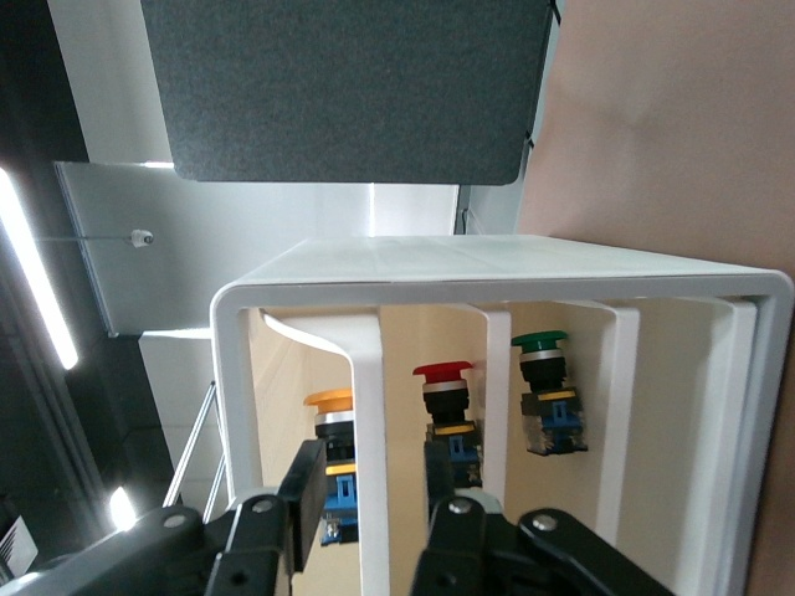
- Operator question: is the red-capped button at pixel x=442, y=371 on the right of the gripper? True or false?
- true
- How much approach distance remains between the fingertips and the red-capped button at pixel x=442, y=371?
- 5.5 in
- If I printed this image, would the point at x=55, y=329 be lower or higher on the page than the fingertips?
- higher
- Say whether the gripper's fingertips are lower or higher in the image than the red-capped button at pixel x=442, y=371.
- lower
